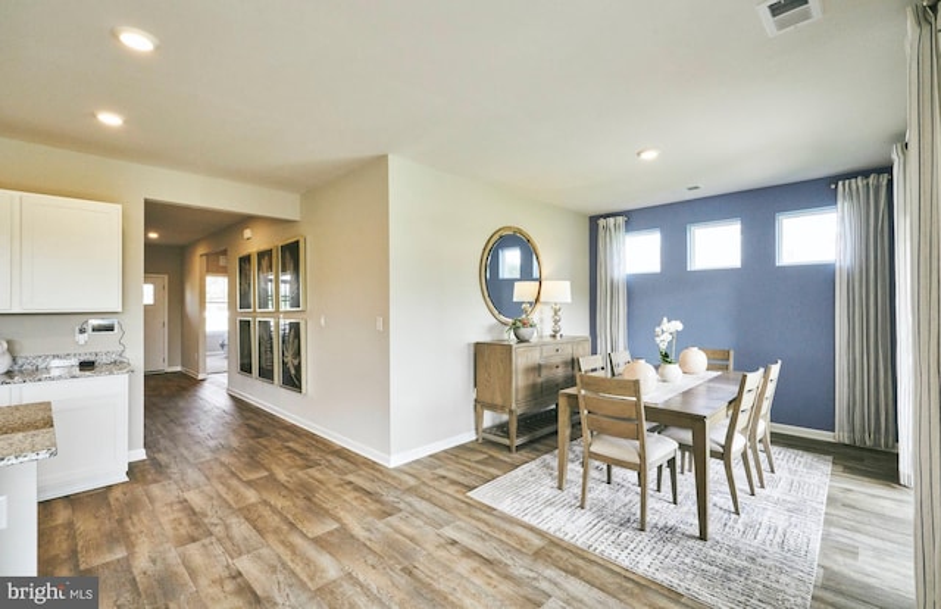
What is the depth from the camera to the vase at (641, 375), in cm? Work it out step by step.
Edge pixels: (626, 364), (656, 387)
Physical size parallel to the image plane ≈ 26.8 cm
Apparent size = √((656 - 626)² + (387 - 364)²) = 38 px
Focal length ≈ 430 px
Distance = focal length · physical size / apparent size = 430 · 26.8 / 38 = 303.3 cm
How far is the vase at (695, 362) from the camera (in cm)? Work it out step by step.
Edge pixels: (678, 360), (707, 360)
Physical size parallel to the image plane ≈ 25.2 cm
Apparent size = 707 - 678 = 29 px
Distance = focal length · physical size / apparent size = 430 · 25.2 / 29 = 373.7 cm
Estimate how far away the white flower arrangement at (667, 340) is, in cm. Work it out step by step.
Edge pixels: (672, 319), (661, 363)
Physical size parallel to the image plane ≈ 36.0 cm
Apparent size = √((672 - 661)² + (363 - 319)²) = 45 px
Distance = focal length · physical size / apparent size = 430 · 36.0 / 45 = 344.0 cm
